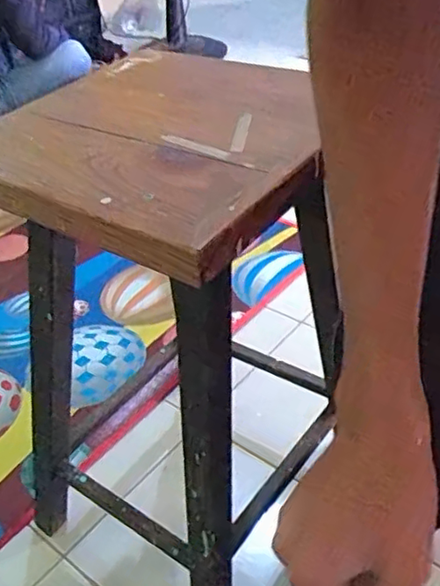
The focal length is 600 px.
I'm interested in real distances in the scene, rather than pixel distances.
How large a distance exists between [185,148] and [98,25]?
221.8 centimetres

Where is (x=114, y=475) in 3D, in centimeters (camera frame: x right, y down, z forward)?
(-16.2, 28.0, 88.6)

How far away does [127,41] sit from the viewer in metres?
2.57

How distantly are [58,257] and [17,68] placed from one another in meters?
1.43

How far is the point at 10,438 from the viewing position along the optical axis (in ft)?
3.08

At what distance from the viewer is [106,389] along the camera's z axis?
99.8cm

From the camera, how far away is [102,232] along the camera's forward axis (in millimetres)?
403

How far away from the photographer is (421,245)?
341 millimetres

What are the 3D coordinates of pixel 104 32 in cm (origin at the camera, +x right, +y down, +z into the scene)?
(-47.4, -104.8, 246.2)

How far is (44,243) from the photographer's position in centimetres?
56.6

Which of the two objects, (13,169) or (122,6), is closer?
(13,169)

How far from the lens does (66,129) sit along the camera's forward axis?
1.740ft

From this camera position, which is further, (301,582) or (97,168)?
(97,168)

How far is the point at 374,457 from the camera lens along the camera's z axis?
1.023ft

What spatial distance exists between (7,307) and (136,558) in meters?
0.61

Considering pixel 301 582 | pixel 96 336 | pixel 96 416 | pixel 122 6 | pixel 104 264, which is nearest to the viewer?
pixel 301 582

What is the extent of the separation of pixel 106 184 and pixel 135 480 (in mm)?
565

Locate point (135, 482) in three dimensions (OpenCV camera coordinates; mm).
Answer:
(-128, 286, 875)

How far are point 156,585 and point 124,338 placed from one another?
47.2 centimetres

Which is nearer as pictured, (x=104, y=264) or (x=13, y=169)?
(x=13, y=169)

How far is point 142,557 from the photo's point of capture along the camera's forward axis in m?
0.77

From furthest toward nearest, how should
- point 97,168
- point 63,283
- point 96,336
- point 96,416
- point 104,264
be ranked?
point 104,264 → point 96,336 → point 96,416 → point 63,283 → point 97,168

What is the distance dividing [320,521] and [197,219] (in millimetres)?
199
